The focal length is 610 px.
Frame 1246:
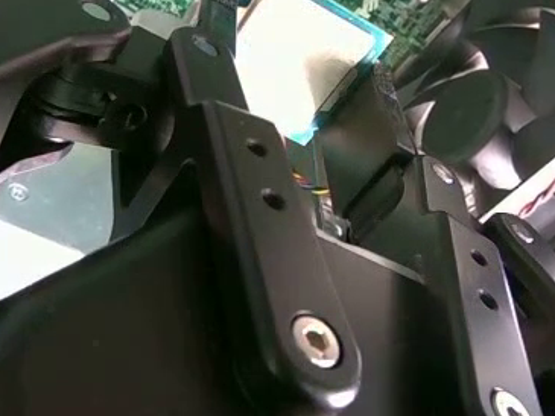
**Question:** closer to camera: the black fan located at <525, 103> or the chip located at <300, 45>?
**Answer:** the chip

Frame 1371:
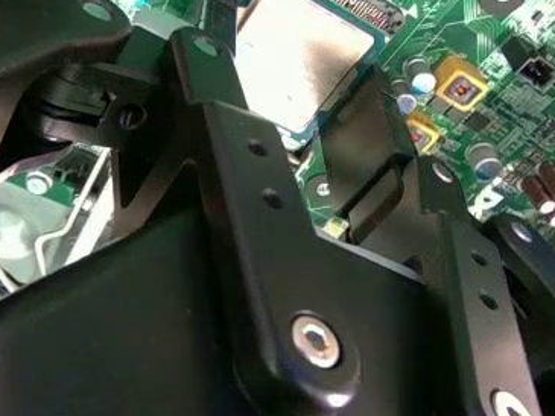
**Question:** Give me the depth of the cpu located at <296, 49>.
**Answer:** 14.8 centimetres

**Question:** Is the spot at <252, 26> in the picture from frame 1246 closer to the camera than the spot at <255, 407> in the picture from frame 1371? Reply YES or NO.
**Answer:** NO

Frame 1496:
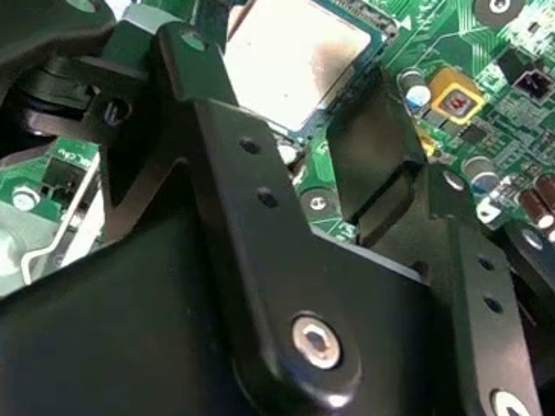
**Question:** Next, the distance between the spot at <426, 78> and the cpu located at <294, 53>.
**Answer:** 3.7 centimetres

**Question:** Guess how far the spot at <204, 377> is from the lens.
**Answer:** 6.6 centimetres

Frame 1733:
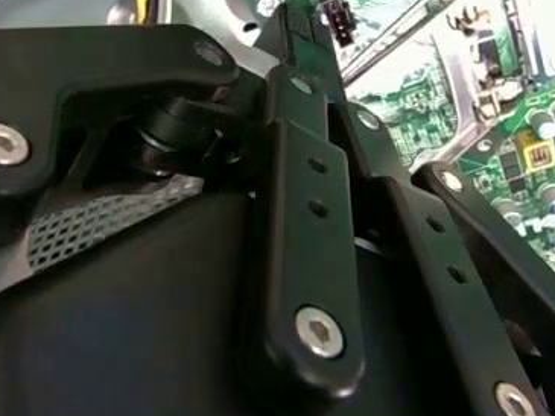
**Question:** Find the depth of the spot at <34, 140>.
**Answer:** 7.6 centimetres

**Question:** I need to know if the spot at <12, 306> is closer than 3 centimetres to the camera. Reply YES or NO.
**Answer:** NO

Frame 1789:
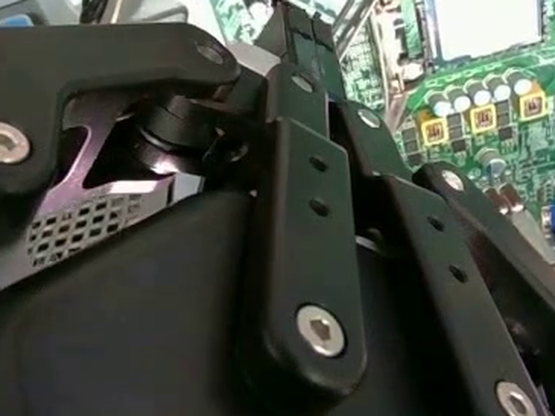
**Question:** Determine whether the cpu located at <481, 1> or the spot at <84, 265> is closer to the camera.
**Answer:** the spot at <84, 265>

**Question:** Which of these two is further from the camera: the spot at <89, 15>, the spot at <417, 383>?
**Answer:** the spot at <89, 15>

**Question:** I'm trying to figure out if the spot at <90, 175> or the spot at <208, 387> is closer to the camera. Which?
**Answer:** the spot at <208, 387>

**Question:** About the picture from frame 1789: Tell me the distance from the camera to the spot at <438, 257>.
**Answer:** 9.4 centimetres

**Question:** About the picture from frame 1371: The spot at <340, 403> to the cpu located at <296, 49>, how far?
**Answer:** 10.2 centimetres

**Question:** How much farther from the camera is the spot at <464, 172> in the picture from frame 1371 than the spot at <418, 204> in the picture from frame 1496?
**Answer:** 6.7 centimetres

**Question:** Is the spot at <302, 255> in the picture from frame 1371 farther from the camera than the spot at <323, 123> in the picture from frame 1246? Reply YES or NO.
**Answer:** NO

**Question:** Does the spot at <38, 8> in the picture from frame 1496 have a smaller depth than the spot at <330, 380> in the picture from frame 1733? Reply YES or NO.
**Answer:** NO

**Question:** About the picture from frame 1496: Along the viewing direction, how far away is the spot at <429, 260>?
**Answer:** 10.5 centimetres

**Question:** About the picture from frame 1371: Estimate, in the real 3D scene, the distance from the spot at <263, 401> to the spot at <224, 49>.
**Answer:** 7.2 centimetres

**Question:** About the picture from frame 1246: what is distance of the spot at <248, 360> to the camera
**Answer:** 6.6 centimetres

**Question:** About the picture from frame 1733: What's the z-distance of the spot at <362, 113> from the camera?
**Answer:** 13.8 centimetres

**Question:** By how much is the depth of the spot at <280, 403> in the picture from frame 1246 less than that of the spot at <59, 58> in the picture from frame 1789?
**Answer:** 2.6 centimetres

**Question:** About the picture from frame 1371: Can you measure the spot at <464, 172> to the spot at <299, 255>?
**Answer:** 12.1 centimetres

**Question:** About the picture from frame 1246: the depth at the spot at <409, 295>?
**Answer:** 9.6 centimetres

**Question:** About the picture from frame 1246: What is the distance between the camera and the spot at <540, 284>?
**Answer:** 12.0 centimetres

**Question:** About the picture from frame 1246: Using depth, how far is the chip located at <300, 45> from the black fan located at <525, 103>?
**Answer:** 8.4 centimetres

